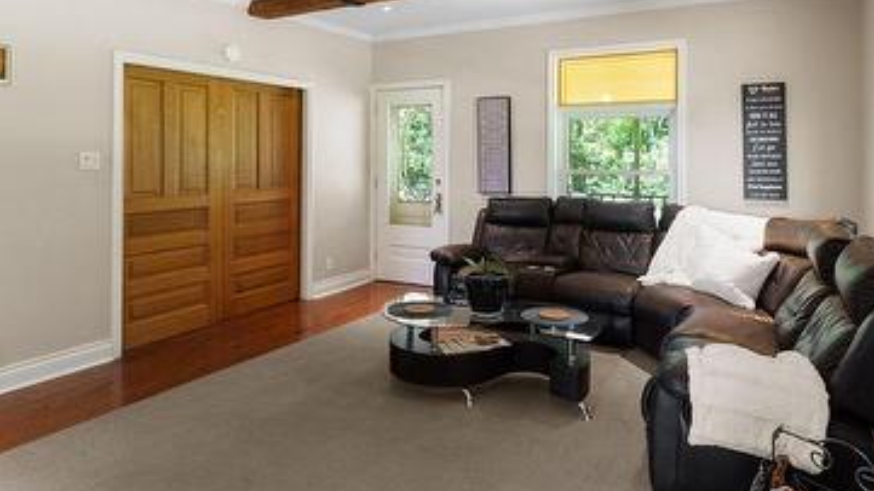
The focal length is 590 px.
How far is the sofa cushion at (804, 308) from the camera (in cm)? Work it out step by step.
Edges: (822, 282), (777, 344)
True span: about 37.9 cm
Span in the image = sqrt((822 - 777)^2 + (344 - 282)^2) = 77 px
Distance = focal length * true span / span in the image = 590 * 37.9 / 77 = 290.4 cm
